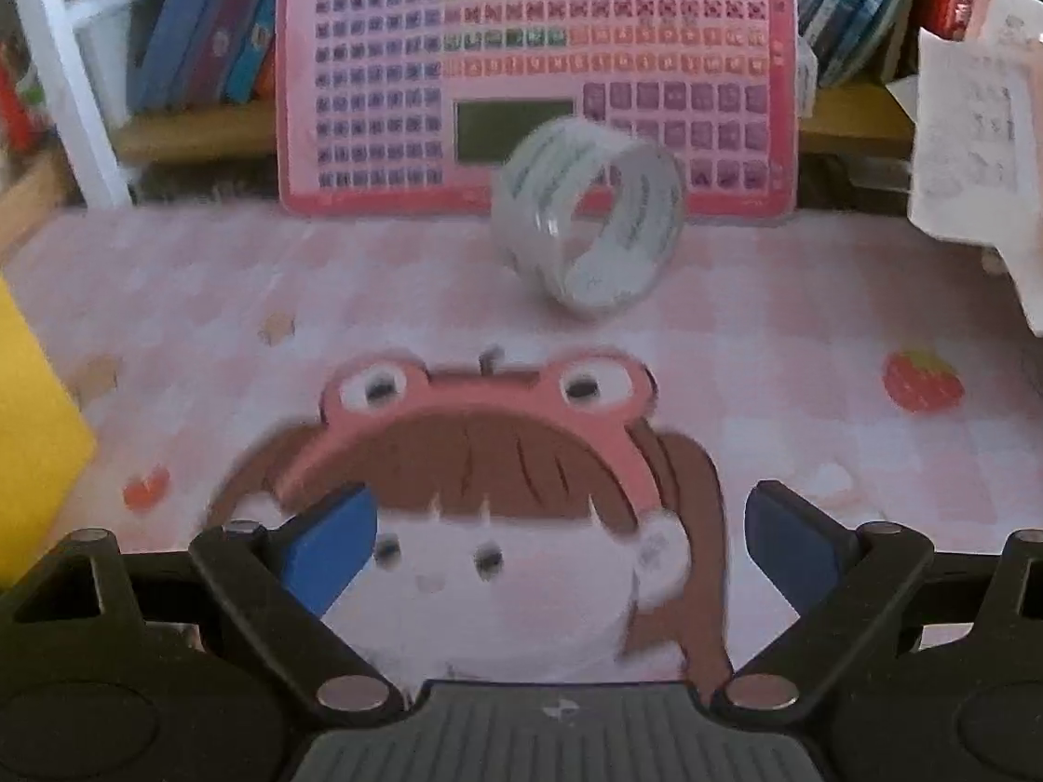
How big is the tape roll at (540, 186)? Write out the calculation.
Real span ≈ 7.4 cm
Opposite edges: (540, 288), (631, 137)
Apparent span = √((631 − 540)² + (288 − 137)²) = 176 px
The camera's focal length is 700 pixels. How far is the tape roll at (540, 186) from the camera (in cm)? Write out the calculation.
Distance = focal length × real span ÷ apparent span = 700 × 7.4 ÷ 176 = 29.4 cm
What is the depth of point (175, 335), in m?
0.343
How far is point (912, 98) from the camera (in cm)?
32.2
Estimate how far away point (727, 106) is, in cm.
35.8
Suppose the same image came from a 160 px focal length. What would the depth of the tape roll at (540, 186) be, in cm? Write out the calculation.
Distance = focal length × real span ÷ apparent span = 160 × 7.4 ÷ 176 = 6.7 cm
